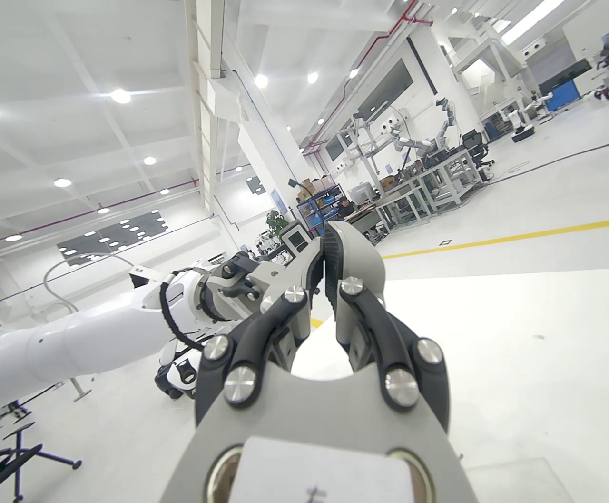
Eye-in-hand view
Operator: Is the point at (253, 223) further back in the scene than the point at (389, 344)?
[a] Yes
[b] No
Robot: a
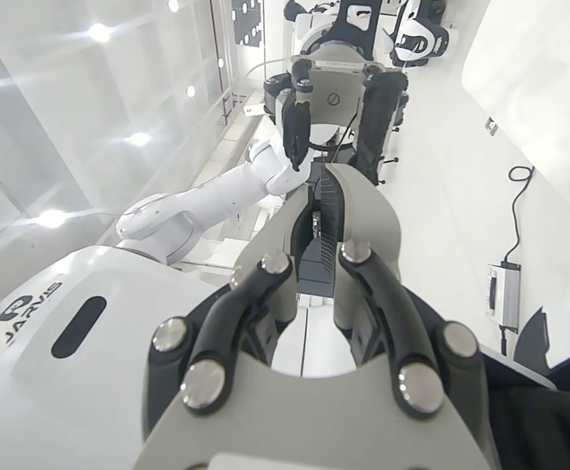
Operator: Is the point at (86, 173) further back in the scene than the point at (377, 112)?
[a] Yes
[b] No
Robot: a
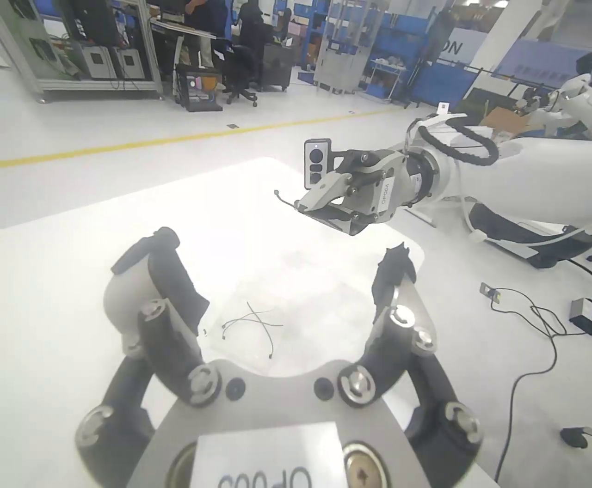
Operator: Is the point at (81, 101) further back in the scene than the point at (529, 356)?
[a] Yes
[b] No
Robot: a
